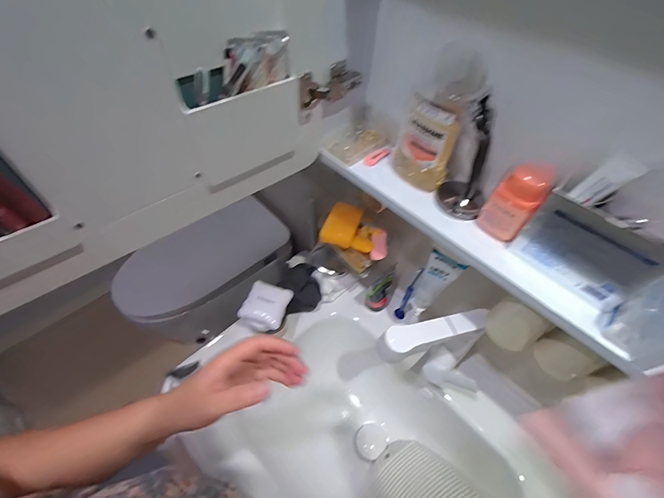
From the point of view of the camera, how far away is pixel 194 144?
14.01 inches

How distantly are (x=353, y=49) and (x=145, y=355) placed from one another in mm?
1836

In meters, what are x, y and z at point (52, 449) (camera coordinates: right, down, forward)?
(-0.267, 0.192, 0.307)

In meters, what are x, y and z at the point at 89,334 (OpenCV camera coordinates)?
(-1.197, 0.422, 1.584)

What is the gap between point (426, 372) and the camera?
57.0 centimetres

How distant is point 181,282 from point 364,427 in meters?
0.81

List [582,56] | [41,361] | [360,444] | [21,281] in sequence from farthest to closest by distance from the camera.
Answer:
[41,361], [360,444], [582,56], [21,281]

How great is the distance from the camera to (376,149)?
1.620 ft

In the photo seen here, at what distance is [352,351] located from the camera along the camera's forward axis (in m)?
0.74

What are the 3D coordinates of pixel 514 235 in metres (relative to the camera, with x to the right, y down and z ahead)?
(0.217, -0.016, 0.382)

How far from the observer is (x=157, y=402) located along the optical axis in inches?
12.48

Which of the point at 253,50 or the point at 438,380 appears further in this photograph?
the point at 438,380

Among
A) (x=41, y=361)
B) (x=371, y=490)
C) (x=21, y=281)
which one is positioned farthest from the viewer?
(x=41, y=361)

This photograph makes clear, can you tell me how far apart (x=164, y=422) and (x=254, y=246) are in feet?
3.06

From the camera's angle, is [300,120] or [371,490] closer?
[300,120]

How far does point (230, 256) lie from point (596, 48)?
110.3 cm

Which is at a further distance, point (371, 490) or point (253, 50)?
point (371, 490)

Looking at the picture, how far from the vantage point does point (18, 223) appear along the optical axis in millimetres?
273

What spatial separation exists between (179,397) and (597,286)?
445 mm

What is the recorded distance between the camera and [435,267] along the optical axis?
493 millimetres

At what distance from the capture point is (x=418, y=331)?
0.47 metres

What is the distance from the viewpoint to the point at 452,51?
1.095 ft

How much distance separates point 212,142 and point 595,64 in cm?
62.5
